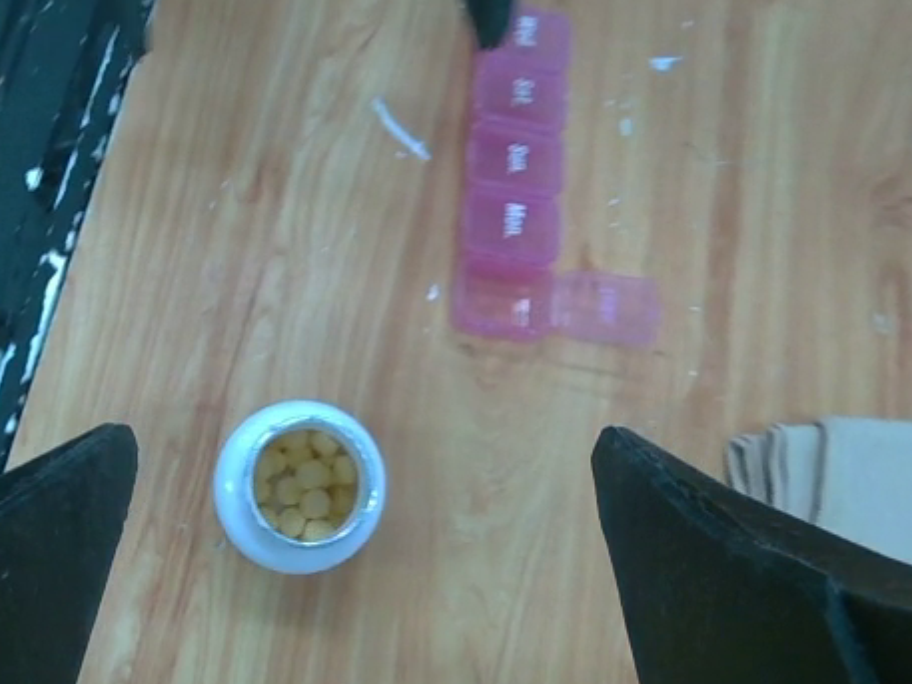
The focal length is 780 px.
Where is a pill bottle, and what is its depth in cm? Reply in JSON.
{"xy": [252, 531], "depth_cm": 20.8}
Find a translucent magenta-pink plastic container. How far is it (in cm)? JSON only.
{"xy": [505, 226], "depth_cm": 30.4}
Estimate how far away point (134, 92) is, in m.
0.305
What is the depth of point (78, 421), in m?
0.275
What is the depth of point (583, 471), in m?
0.314
